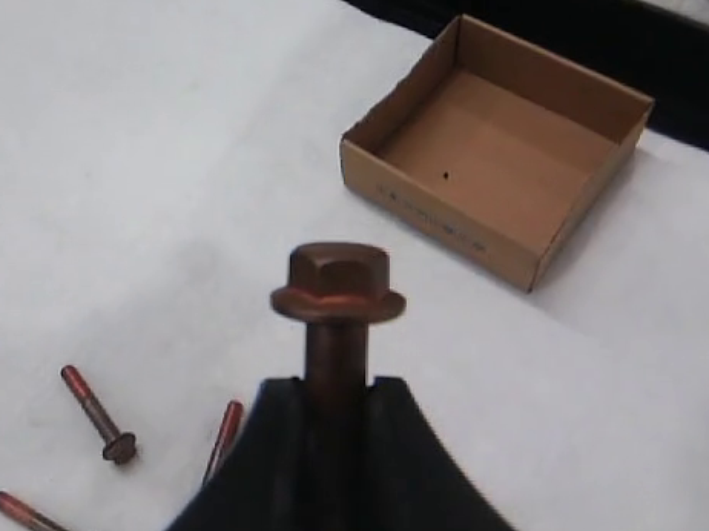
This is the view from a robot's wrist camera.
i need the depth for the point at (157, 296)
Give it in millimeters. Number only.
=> 494
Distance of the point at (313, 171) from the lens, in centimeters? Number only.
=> 53.6
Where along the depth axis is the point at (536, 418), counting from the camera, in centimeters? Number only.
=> 44.7
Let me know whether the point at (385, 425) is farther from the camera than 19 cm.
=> No
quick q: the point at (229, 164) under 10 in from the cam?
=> No
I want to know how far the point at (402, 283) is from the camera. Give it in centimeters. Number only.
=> 49.2
